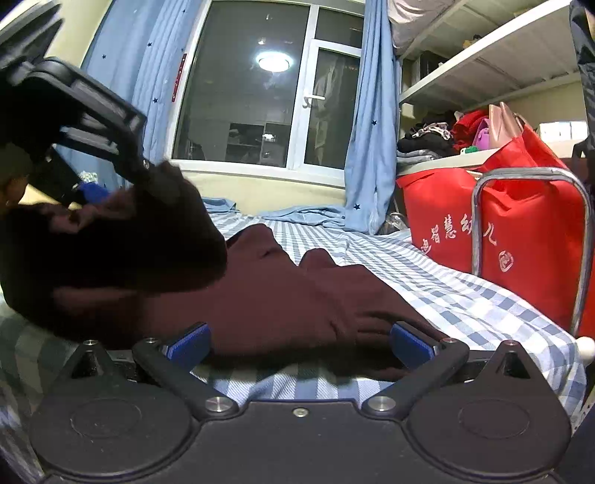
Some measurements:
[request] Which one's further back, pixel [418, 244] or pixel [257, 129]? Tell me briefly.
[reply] Measured from the camera, the farther of pixel [418, 244] and pixel [257, 129] is pixel [257, 129].
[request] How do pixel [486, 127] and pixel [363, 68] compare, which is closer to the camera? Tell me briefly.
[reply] Of pixel [486, 127] and pixel [363, 68], the one in front from the camera's view is pixel [486, 127].
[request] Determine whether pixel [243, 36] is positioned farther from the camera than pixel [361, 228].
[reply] yes
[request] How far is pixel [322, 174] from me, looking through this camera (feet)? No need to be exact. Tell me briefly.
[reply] From the viewpoint of this photo, pixel [322, 174] is 5 ft away.
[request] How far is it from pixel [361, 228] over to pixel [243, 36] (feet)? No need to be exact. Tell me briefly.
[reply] The 3D distance between pixel [361, 228] and pixel [243, 36] comes to 5 ft.
